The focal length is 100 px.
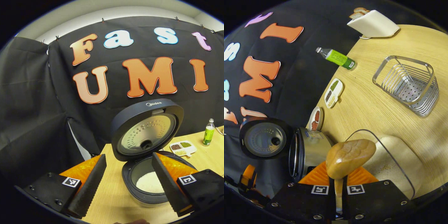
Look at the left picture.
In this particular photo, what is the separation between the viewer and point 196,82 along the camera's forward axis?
1.583 ft

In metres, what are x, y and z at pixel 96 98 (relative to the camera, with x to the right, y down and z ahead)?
(-0.121, -0.119, 0.762)

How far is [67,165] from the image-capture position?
78.6 cm

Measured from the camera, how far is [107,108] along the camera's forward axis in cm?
75.5

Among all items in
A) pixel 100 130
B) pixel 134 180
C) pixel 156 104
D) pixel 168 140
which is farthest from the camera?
pixel 100 130

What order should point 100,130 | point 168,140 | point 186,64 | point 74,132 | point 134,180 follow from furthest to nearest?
point 74,132 → point 100,130 → point 186,64 → point 168,140 → point 134,180

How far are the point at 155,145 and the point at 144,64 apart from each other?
0.57 meters

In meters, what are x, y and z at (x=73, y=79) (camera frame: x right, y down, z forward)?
(-0.339, -0.321, 0.781)

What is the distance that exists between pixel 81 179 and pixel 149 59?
29.01 inches

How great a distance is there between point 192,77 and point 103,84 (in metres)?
0.65

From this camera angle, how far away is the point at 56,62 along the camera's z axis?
2.558 ft

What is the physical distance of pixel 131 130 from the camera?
24.1cm

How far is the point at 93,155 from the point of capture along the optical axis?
1.14m

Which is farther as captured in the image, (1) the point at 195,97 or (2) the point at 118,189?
(1) the point at 195,97

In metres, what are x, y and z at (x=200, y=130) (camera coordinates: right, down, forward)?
(0.696, 0.170, 0.549)

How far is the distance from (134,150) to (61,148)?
2.514 ft

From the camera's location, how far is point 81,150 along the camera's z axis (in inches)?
43.48

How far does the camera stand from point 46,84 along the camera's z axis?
0.75 metres

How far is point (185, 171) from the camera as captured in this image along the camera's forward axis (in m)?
0.07

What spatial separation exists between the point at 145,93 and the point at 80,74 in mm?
546

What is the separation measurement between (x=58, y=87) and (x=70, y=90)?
13.5 centimetres

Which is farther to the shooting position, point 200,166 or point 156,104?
point 200,166

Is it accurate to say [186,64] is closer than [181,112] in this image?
No
